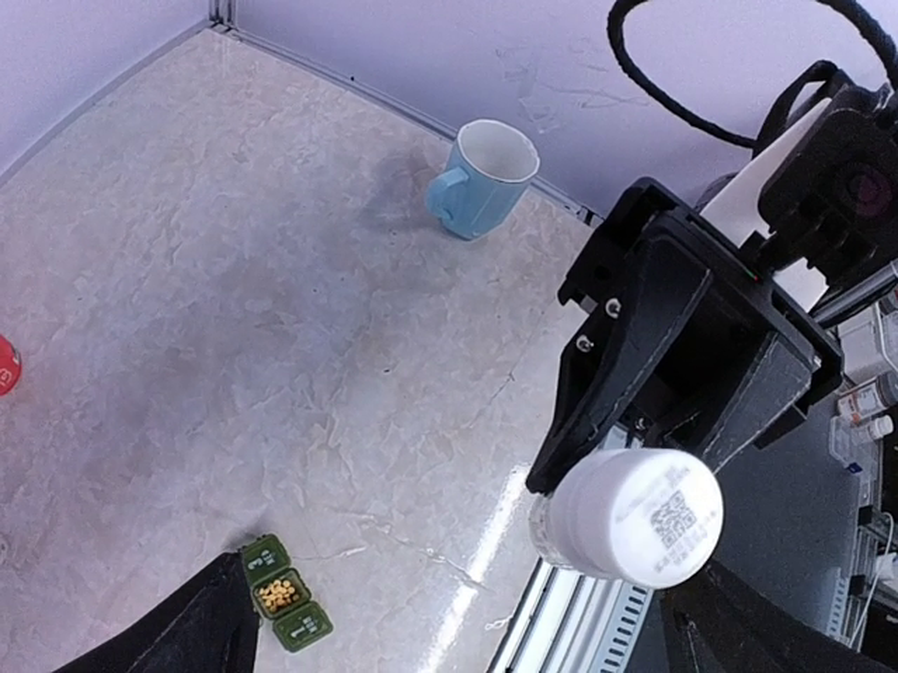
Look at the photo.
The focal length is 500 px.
**Question:** When pixel columns are numbered from the right, which object has the smaller column index, the white pill bottle at pixel (634,515) or the pale blue mug?
**Answer:** the white pill bottle

**Question:** If an editor dragged the two together until they overlapped, respecting occlusion by depth, which of the white pill bottle at pixel (634,515) or the pale blue mug would get covered?
**Answer:** the pale blue mug

**Question:** If something is placed just left of the pale blue mug in the picture, is it on the side of the pale blue mug that faces the white pill bottle at pixel (634,515)?
**Answer:** no

**Question:** Judging sizes from this photo as if everything were the same distance away, would you overestimate or underestimate the size of the pale blue mug relative to the white pill bottle at pixel (634,515)?
**Answer:** underestimate

